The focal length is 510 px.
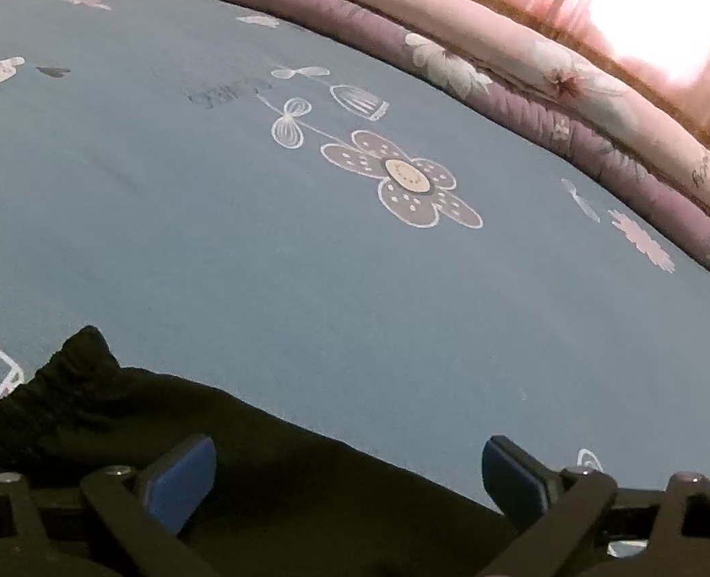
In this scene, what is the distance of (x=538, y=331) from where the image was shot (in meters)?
0.386

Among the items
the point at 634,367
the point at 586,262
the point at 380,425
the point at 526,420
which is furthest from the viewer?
the point at 586,262

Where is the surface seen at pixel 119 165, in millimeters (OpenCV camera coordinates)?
(-172, -92, 335)

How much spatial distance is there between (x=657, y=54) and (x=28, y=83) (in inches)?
94.87

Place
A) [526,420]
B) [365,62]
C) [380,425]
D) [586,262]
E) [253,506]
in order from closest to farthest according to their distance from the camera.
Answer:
[253,506]
[380,425]
[526,420]
[586,262]
[365,62]

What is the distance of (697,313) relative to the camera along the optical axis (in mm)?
618

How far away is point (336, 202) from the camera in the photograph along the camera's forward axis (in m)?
0.408

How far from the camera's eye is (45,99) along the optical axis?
372mm

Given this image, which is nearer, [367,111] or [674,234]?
[367,111]

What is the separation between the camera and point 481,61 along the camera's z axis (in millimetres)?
886

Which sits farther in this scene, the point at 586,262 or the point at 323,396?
the point at 586,262

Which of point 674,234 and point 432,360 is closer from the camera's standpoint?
point 432,360

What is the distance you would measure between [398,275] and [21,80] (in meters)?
0.410

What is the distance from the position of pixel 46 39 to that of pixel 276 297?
19.44 inches

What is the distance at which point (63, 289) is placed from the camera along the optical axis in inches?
9.23

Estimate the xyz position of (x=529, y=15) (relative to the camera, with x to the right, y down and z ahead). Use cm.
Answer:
(78.8, -125.3, 196.5)

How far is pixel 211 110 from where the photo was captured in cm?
46.1

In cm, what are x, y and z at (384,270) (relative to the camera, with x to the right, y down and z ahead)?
(2.1, -1.3, 36.1)

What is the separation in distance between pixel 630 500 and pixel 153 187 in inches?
13.28

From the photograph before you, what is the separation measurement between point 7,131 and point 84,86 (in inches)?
4.80

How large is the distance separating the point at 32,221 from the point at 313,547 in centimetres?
24.5

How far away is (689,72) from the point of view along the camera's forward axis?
5.945ft

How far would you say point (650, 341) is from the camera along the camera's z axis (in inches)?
18.61
